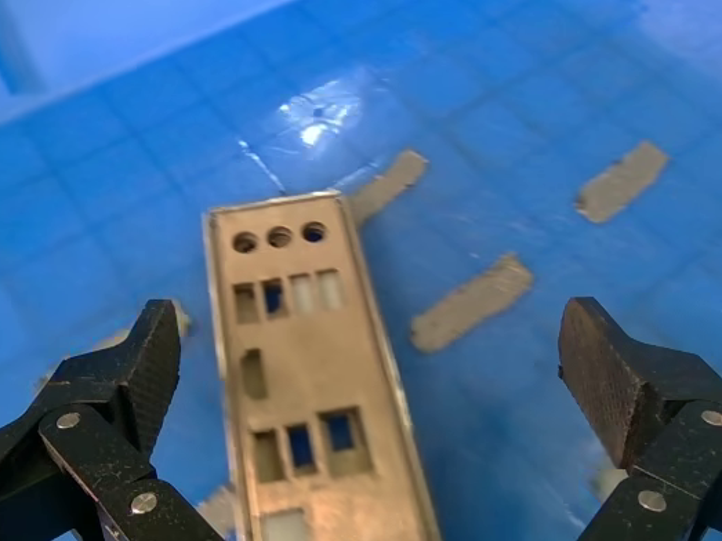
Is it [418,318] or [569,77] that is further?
[569,77]

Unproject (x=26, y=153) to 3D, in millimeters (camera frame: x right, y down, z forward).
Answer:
(-117, -41, 202)

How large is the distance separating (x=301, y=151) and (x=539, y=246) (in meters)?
0.09

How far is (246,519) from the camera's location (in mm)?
139

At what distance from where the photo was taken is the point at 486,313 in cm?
18.3

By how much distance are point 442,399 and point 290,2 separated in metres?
0.18

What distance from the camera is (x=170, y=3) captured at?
22.2cm

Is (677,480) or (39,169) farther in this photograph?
(39,169)

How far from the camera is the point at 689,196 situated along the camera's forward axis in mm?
213

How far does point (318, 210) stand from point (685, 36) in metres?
0.18

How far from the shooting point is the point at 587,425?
0.17 metres

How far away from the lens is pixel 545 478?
0.16m

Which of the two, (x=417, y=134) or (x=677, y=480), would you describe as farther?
(x=417, y=134)

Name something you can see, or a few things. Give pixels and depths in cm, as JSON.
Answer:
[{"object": "plate", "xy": [305, 380], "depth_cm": 15.7}]

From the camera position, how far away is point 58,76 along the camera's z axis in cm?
21.2

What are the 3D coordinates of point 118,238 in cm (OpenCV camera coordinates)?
(-7.7, -1.0, 18.7)

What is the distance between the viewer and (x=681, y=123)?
232mm

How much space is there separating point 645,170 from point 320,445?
153mm
